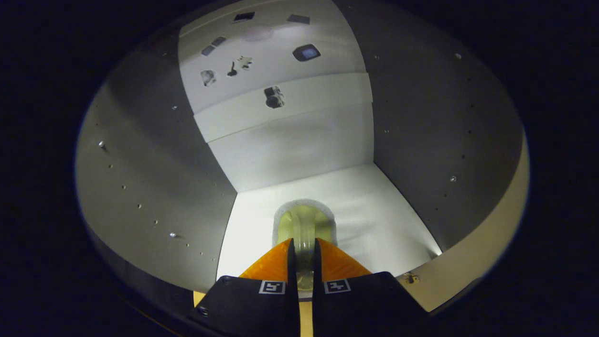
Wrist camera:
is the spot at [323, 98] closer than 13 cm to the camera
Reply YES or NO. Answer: NO
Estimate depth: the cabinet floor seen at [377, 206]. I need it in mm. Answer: 233
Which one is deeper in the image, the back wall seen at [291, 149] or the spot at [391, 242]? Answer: back wall seen at [291, 149]
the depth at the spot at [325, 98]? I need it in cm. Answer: 25.4
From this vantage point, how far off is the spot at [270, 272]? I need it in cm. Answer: 8.0
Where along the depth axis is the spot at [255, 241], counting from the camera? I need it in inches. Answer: 9.2
